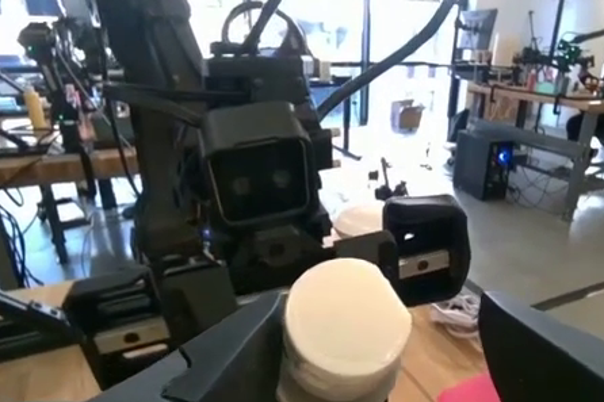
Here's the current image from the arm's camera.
<question>gripper to the white cap: go left or go right?</question>
<answer>Left.</answer>
